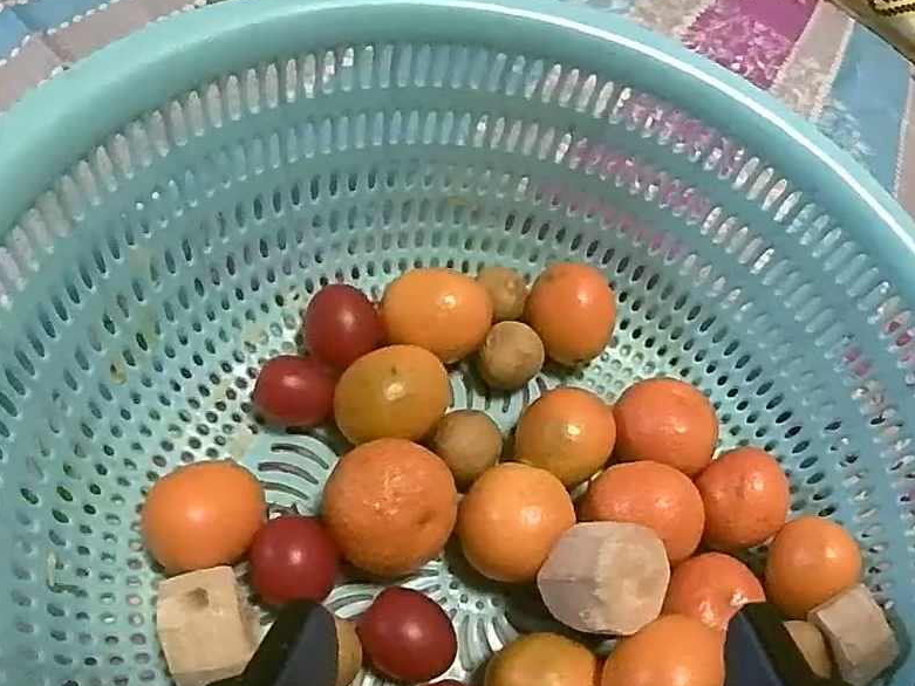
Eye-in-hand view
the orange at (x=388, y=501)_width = 1.6 inches
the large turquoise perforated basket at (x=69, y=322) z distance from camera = 6.9 inches
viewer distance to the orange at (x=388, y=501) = 8.3 inches
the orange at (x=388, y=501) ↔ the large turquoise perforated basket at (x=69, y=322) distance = 4.4 inches
